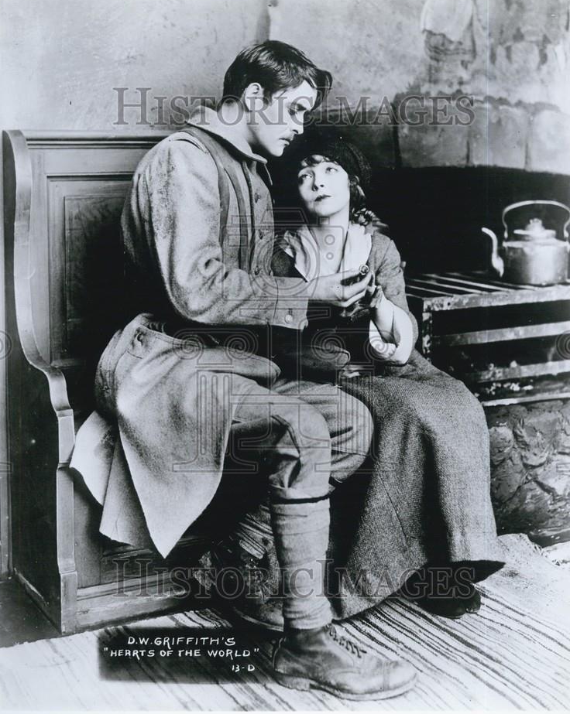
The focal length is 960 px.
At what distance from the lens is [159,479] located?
98.3 inches

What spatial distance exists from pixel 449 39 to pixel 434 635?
1639 mm

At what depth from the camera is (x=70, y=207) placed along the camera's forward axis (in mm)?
2637

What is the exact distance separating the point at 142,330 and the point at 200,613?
2.63 ft

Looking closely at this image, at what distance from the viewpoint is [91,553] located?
8.49 feet

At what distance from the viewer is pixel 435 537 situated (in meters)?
2.58

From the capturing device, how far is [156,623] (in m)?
2.63

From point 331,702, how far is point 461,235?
133 cm

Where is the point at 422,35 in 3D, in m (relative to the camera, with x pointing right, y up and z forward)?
(0.38, 0.89, 2.65)

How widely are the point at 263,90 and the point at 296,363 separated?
28.9 inches

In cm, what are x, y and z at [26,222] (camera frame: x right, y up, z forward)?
(-69, 36, 255)

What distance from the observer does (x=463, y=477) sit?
257 cm

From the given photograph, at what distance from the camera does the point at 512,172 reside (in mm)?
2725

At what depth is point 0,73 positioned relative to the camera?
258 centimetres

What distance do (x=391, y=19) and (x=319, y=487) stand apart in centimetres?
130

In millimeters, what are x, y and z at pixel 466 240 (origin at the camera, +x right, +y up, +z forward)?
(522, 334, 2752)

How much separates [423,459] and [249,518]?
502 millimetres

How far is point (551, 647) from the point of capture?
2653 mm
